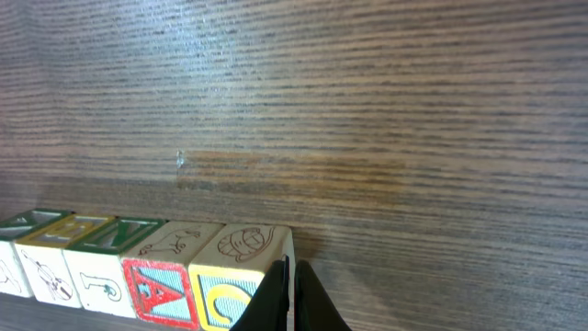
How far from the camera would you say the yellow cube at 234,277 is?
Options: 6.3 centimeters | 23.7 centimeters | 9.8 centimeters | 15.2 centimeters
9.8 centimeters
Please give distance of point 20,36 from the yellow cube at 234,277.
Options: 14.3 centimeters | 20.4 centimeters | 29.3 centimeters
14.3 centimeters
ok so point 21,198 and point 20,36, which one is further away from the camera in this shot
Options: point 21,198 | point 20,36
point 21,198
